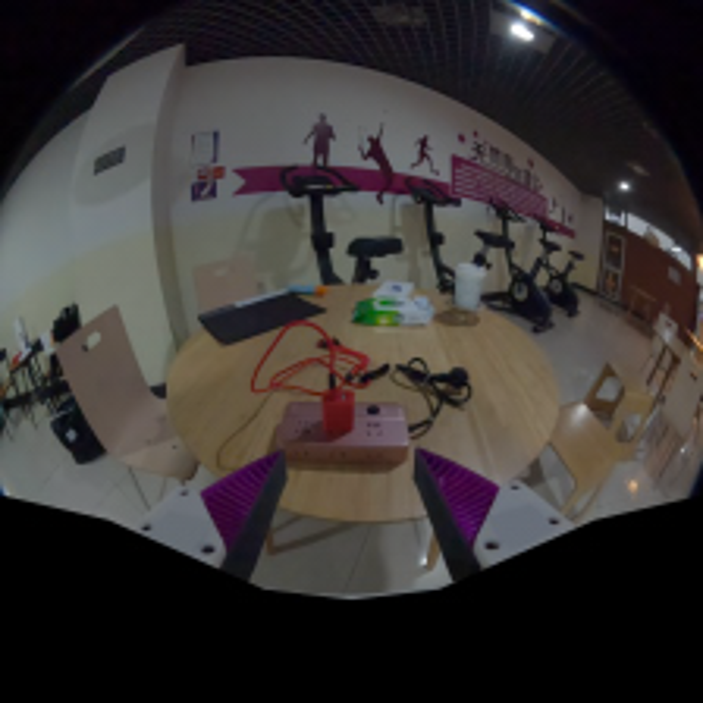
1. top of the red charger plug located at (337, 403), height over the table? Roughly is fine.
0.08 m
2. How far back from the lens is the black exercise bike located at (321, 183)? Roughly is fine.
1.58 m
